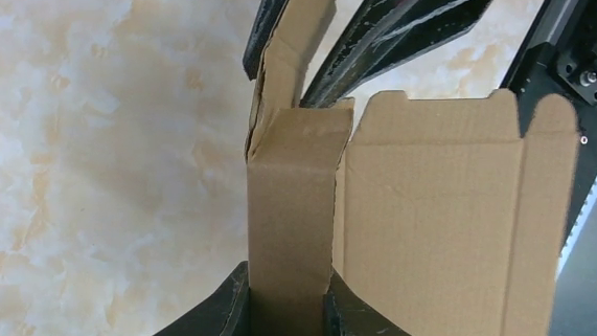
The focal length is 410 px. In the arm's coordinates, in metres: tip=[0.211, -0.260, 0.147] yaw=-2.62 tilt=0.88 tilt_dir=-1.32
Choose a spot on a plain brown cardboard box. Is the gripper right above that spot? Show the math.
Plain brown cardboard box: pixel (443, 229)
Going straight down, the gripper lands at: (228, 240)
Offset right in the image ~ 0.076 m
Offset up in the image ~ 0.013 m
Image right, in the arm's axes = (cos(yaw), sin(yaw)) = (cos(-2.62), sin(-2.62)) = (-0.867, -0.498)
Image up, in the arm's axes = (-sin(yaw), cos(yaw)) = (0.498, -0.867)
Move = offset right * image right + offset up * image up = 0.076 * (-0.867, -0.498) + 0.013 * (0.498, -0.867) = (-0.059, -0.049) m
New position = tip + move = (0.211, -0.260) + (-0.059, -0.049) = (0.152, -0.309) m
Distance to move = sqrt((-0.059)**2 + (-0.049)**2) = 0.077 m
Lined up (within 0.02 m)? 0.077 >= 0.02, so no
